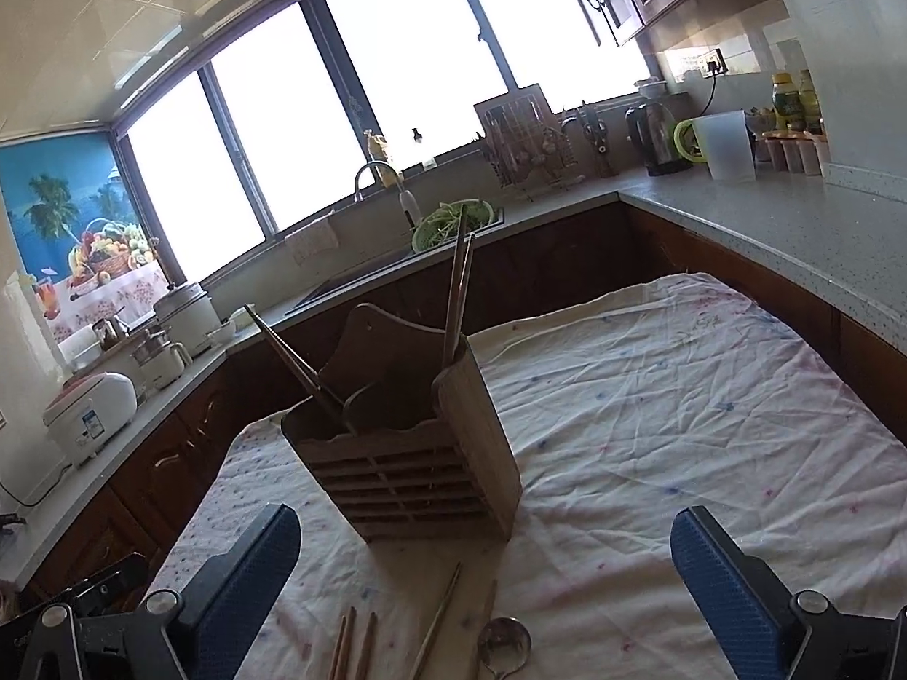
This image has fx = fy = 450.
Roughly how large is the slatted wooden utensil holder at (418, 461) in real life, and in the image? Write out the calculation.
True span ~ 18.7 cm
Edge pixels: (348, 317), (435, 538)
Span in pixels = sqrt((435 - 348)**2 + (538 - 317)**2) = 238 px
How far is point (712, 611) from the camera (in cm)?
7.9
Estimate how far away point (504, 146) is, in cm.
144.7
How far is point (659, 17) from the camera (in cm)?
84.8
